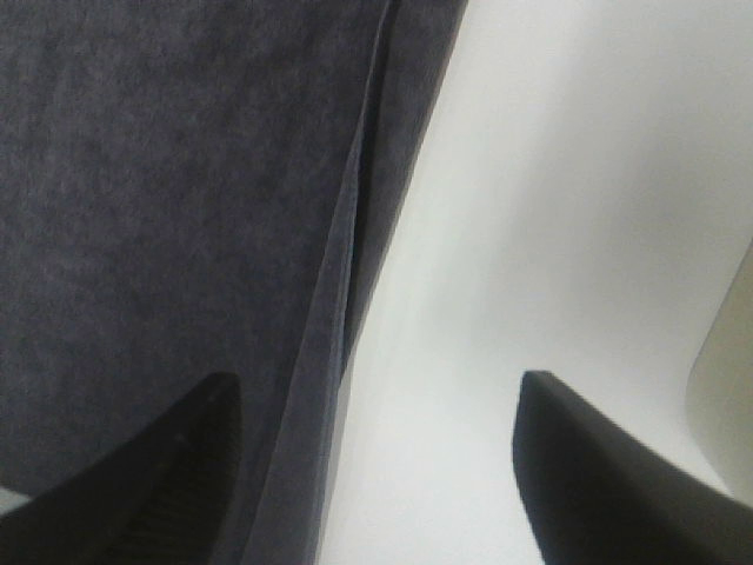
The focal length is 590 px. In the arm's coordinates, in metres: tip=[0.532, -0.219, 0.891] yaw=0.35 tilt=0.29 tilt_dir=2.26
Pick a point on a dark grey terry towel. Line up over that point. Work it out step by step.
Dark grey terry towel: pixel (207, 153)
Where the gripper would land: (401, 302)
Error right in the image: about -0.088 m
Error up in the image: about 0.065 m
Image right, in the arm's axes = (cos(yaw), sin(yaw)) = (cos(0.35), sin(0.35)) = (0.939, 0.343)
Image up, in the arm's axes = (-sin(yaw), cos(yaw)) = (-0.343, 0.939)
Move = error right * image right + error up * image up = -0.088 * (0.939, 0.343) + 0.065 * (-0.343, 0.939) = (-0.105, 0.031) m
Target = tip + move = (0.532, -0.219) + (-0.105, 0.031) = (0.427, -0.188) m
Length of the move = sqrt((-0.105)^2 + 0.031^2) = 0.109 m
Lined up before moving (within 0.02 m)? 0.109 >= 0.02, so no
